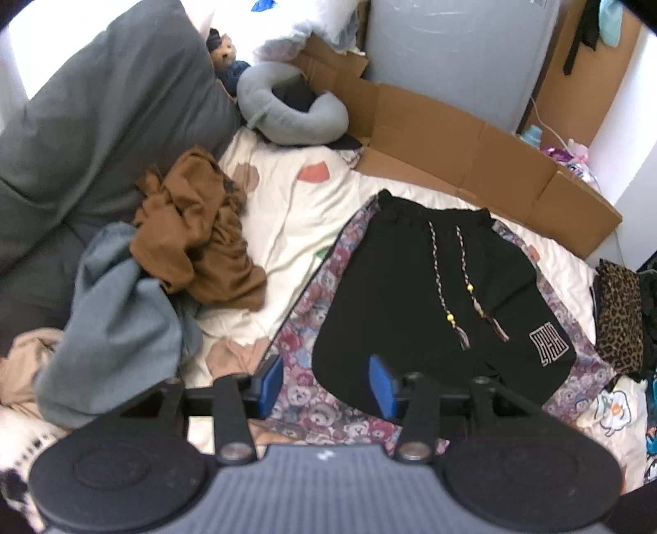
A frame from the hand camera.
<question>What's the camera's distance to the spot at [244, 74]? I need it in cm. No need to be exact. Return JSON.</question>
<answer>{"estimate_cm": 59}</answer>
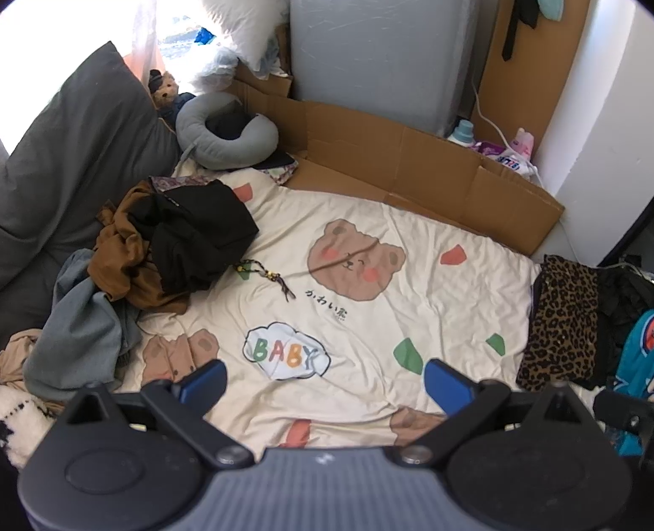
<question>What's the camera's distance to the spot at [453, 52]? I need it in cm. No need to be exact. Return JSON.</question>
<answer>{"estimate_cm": 56}</answer>
